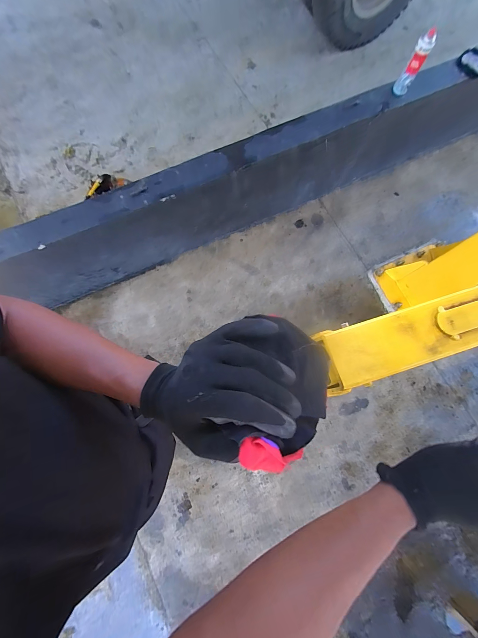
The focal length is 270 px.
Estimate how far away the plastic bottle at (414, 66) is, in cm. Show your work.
Opposite edges: (434, 27), (396, 96)
True size ≈ 35.0 cm
Apparent size = √((434 - 396)² + (96 - 27)²) = 79 px
Depth = focal length × true size / apparent size = 270 × 35.0 / 79 = 119.6 cm
